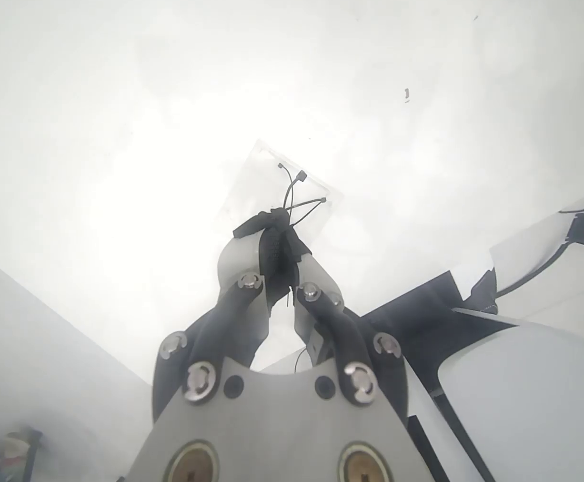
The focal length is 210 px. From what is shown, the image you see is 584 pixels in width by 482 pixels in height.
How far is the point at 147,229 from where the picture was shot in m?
0.24

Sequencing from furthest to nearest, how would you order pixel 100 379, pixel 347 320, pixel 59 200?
pixel 100 379 → pixel 59 200 → pixel 347 320

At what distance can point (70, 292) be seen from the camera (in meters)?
0.26

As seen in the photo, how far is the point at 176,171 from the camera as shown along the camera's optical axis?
0.720 ft

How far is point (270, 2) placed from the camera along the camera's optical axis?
17.6cm

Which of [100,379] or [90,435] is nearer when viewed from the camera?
[100,379]

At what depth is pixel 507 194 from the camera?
0.823ft

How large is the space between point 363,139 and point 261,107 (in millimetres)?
108

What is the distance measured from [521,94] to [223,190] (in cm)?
31.2

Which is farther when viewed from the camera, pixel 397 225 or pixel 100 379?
pixel 100 379

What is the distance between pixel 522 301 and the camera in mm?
1137

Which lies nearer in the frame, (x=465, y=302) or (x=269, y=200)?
(x=269, y=200)

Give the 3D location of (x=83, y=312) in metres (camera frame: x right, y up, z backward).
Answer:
(-0.279, -0.095, -0.273)

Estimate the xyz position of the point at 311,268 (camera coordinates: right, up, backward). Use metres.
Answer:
(0.010, -0.014, -0.109)

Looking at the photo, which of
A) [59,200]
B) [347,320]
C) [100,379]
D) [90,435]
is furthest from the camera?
[90,435]

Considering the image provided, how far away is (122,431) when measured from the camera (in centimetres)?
132.4

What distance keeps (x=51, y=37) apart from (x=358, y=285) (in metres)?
0.40

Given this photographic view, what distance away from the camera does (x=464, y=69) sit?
0.20 metres

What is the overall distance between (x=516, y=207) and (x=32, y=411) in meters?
2.34

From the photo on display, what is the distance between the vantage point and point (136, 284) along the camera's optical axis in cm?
26.4

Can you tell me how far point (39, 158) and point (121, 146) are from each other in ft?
0.29

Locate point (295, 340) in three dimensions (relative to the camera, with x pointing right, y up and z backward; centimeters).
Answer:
(0.3, -14.1, -30.8)

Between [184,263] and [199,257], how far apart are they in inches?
0.85
